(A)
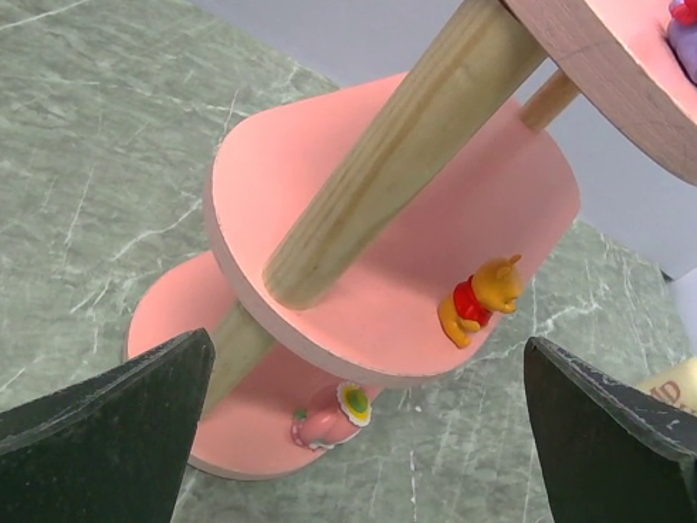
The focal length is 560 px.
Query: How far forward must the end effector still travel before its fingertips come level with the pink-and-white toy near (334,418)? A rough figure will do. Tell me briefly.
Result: 0.08 metres or so.
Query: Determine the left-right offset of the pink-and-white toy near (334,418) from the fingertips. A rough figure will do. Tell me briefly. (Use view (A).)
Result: 0.03 metres left, more or less.
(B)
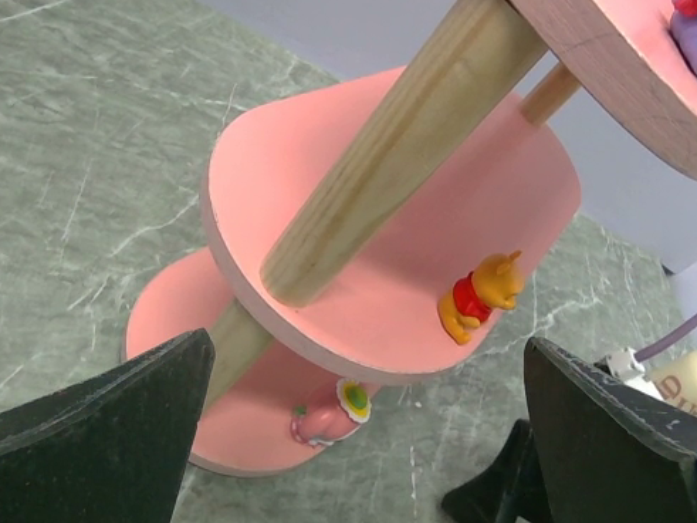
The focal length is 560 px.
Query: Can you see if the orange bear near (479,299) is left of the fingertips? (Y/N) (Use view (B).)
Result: N.
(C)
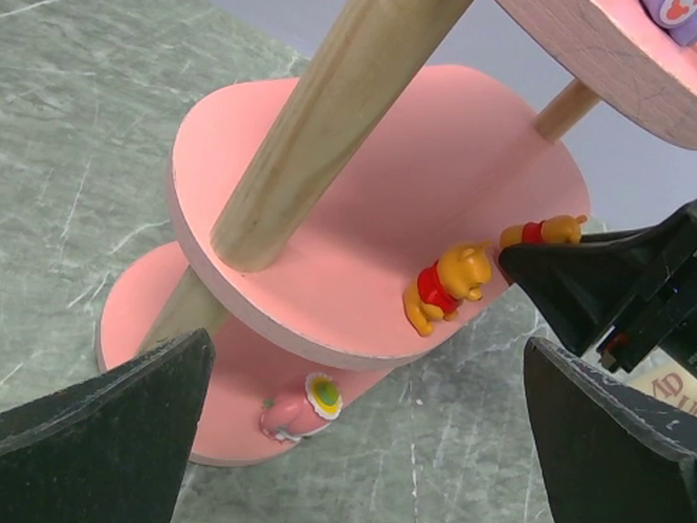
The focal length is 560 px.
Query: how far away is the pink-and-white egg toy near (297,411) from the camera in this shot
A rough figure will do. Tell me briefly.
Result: Looks like 0.35 metres.
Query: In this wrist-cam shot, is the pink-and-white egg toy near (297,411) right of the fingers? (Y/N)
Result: N.
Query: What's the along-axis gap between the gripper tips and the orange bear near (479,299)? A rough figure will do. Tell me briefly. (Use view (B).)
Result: Estimated 0.09 metres.
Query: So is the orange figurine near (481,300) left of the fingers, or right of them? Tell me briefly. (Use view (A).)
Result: Right.
